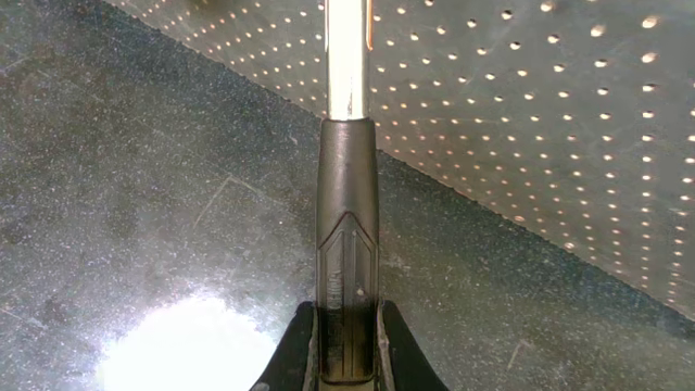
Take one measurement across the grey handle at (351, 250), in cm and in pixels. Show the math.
Real span ≈ 1.4 cm
Edges: (317, 250), (377, 250)
Apparent span = 377 - 317 = 60 px
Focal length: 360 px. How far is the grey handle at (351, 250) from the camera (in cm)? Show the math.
Distance from the camera = focal length · real span / apparent span = 360 · 1.4 / 60 = 8.4 cm
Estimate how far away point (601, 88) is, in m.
0.190
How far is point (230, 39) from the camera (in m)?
0.318
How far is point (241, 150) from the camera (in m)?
0.341
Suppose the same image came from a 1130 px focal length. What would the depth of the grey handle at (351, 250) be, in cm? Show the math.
Distance from the camera = focal length · real span / apparent span = 1130 · 1.4 / 60 = 26.4 cm
